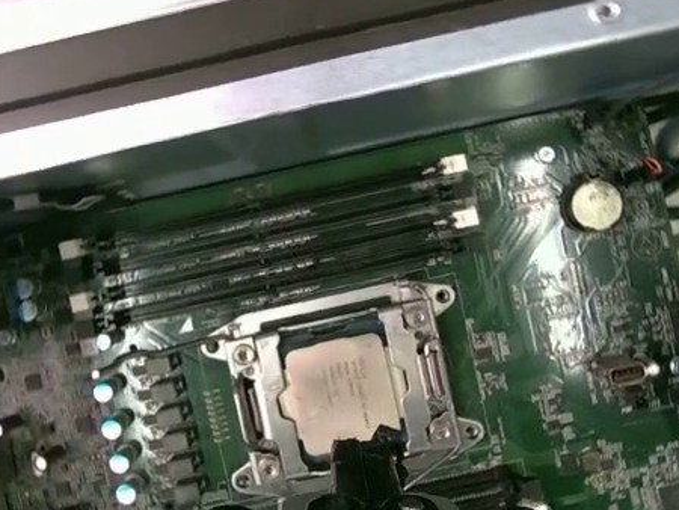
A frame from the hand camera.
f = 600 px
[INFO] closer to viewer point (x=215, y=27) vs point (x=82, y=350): point (x=215, y=27)
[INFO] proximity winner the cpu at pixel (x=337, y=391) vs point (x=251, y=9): point (x=251, y=9)
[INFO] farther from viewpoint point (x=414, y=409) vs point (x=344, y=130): point (x=414, y=409)
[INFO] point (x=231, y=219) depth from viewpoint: 24.2 centimetres
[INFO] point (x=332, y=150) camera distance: 23.0 centimetres
